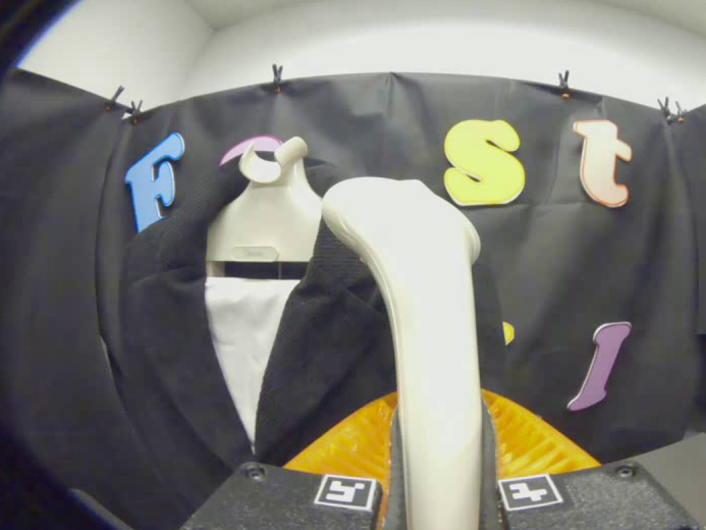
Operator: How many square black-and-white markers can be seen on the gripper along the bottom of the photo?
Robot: Two markers
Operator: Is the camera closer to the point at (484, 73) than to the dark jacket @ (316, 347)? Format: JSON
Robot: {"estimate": false}
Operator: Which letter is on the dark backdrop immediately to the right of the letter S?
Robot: The letter t
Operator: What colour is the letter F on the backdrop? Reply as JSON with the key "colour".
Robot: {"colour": "blue"}
